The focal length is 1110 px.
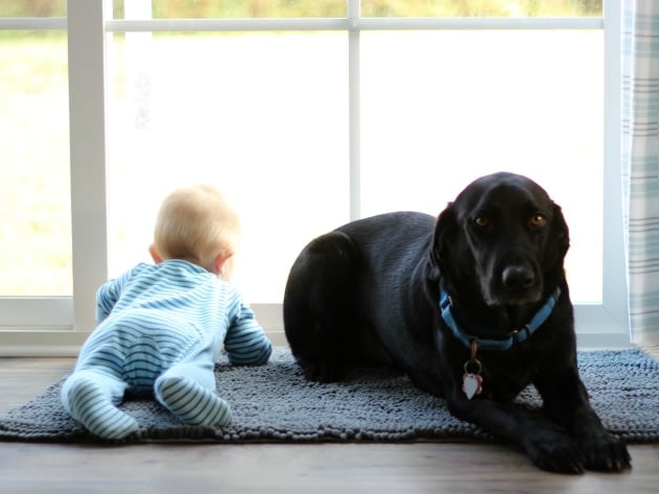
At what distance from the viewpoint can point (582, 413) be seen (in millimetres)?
2231

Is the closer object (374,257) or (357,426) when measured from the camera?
(357,426)

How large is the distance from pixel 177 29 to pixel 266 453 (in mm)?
1503

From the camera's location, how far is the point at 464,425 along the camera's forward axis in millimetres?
2339

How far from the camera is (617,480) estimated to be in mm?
2021

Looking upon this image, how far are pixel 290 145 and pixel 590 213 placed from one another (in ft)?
2.96

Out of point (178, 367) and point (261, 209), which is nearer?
point (178, 367)

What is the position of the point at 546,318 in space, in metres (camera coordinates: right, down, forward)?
(0.46, 0.15, 2.37)

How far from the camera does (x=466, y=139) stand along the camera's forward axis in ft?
10.7

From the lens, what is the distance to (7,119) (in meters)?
3.31

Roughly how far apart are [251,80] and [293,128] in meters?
0.19

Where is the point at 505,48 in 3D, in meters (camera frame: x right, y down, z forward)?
(0.51, -0.57, 3.21)

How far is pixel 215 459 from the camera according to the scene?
2200mm

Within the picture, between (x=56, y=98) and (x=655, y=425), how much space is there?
1956mm

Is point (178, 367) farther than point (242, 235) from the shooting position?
No

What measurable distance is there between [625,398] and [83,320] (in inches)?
62.6

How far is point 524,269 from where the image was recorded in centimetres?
221

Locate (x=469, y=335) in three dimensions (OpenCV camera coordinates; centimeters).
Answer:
(30, 19, 239)

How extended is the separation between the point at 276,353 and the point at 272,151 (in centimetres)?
59

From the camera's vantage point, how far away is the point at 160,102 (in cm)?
330

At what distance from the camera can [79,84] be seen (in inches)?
126
